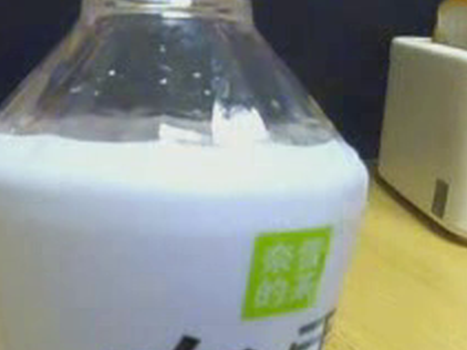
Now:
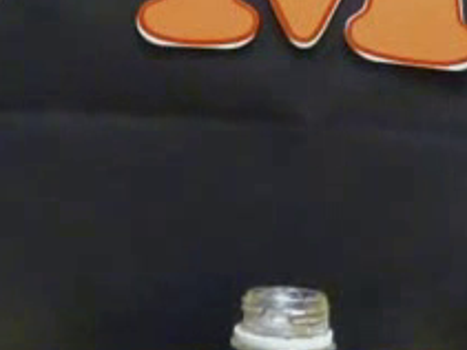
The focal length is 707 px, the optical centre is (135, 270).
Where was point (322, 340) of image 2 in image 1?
moved
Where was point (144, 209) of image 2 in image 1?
out of view
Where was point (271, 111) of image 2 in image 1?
out of view
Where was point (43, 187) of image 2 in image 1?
out of view
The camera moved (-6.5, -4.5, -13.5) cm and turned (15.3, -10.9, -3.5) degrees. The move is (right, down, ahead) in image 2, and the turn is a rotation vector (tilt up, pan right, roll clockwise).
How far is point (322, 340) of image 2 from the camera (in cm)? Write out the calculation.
Same point in image 1: it moved, so can't triangulate
Depth ≈ 20.0 cm
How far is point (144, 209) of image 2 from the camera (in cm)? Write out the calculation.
Same point in image 1: out of view, so can't triangulate
Depth ≈ 70.8 cm
